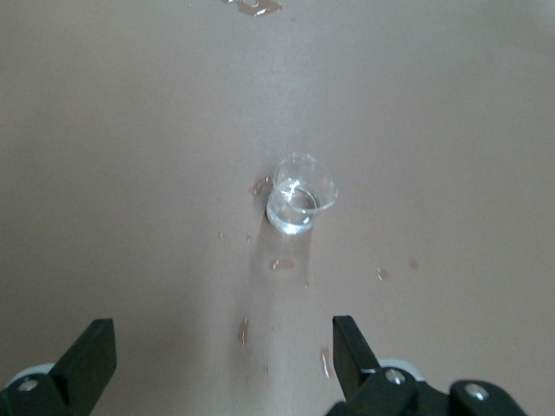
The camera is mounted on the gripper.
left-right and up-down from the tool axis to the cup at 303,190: right 0.062 m, up 0.035 m
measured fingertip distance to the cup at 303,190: 0.195 m
